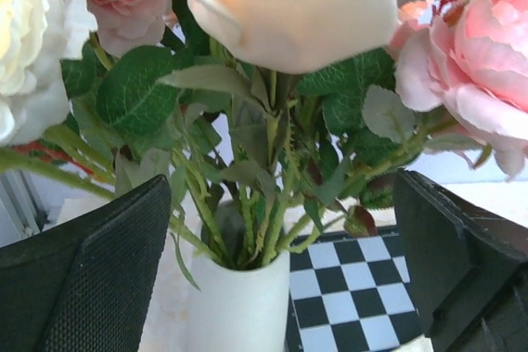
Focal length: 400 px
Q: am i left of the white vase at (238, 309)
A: no
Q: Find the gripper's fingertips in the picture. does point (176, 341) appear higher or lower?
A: lower
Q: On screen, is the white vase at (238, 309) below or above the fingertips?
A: below
